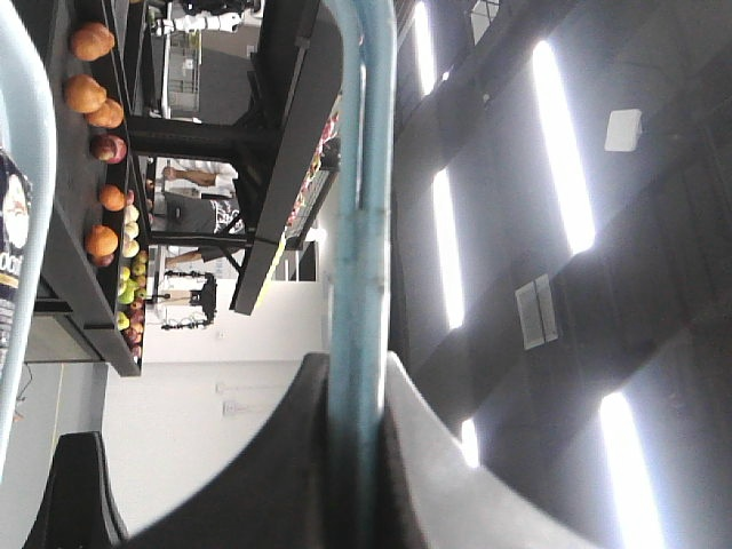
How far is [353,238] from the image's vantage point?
9.4cm

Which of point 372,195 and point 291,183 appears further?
point 291,183

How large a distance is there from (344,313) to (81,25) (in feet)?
5.44

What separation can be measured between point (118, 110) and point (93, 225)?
36.8 centimetres

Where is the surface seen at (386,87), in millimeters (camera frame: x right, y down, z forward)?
(5, -26, 91)

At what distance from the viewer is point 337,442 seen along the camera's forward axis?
0.322ft

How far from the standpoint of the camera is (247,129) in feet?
7.23

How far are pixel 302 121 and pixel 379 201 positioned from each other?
53.62 inches

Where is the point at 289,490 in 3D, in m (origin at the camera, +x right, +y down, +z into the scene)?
(-0.008, 0.029, 0.069)

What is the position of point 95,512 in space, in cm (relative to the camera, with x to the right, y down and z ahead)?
(-15.5, 16.0, 34.5)

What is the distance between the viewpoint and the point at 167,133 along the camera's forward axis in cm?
212.4

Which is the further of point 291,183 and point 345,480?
point 291,183

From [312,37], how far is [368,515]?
1.15 m

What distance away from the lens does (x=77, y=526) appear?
33.8cm

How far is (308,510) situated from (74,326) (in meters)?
2.25

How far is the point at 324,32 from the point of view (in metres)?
1.14

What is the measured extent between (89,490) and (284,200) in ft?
4.96

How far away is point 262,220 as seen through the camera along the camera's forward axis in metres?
1.99

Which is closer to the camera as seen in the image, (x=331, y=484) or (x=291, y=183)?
(x=331, y=484)

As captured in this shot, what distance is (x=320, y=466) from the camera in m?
0.08

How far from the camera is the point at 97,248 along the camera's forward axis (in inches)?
65.67
